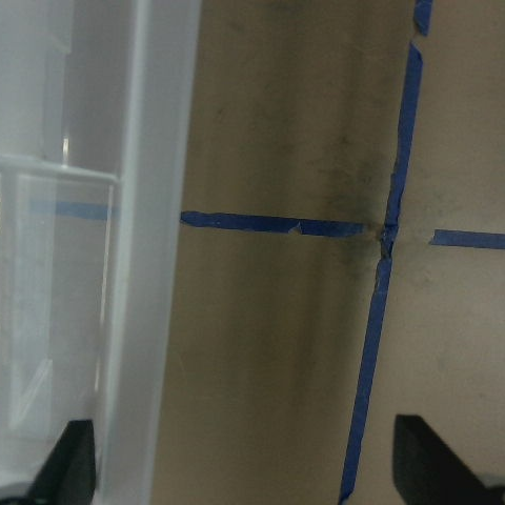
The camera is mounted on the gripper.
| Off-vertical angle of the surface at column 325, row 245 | 90 deg |
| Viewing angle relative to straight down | 14 deg |
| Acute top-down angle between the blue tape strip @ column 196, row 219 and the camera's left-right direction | 5 deg |
